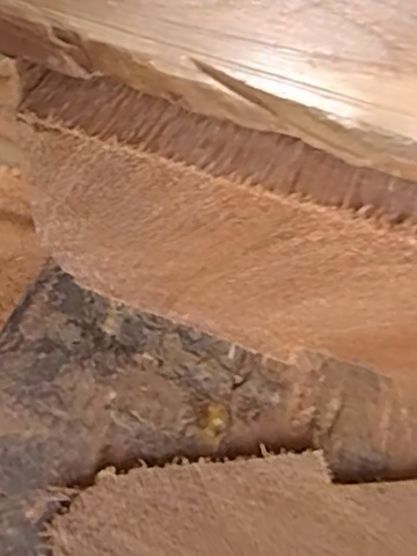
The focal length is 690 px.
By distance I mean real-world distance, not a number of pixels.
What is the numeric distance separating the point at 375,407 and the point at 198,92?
0.12 metres

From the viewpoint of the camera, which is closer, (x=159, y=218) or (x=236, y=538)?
(x=159, y=218)

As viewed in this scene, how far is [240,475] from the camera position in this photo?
7.09 inches

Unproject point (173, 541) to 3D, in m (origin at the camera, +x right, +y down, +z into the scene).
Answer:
(-0.009, 0.063, 0.169)

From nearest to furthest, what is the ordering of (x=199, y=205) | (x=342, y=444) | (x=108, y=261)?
(x=199, y=205)
(x=108, y=261)
(x=342, y=444)

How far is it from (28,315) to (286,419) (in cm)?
8.2

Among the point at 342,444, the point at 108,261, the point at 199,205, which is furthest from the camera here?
the point at 342,444

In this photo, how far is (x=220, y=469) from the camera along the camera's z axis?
0.593ft

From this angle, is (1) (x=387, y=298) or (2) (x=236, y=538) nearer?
(1) (x=387, y=298)

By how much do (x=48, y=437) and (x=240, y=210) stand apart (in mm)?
90

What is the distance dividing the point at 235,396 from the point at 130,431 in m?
0.03

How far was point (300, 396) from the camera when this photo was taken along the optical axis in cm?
20.1

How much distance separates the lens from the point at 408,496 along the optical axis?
0.594ft

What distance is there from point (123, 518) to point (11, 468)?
0.111ft

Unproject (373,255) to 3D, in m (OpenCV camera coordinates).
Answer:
(0.032, -0.004, 0.133)

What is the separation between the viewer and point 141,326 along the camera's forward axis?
20.8 centimetres

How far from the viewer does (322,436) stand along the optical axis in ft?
0.64

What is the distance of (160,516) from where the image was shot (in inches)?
6.78

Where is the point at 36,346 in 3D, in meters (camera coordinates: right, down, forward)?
(-0.050, 0.020, 0.202)

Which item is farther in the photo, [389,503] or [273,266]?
[389,503]

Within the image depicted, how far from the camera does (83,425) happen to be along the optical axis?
0.19 metres

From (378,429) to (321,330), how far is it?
0.180 feet

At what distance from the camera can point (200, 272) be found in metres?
0.16
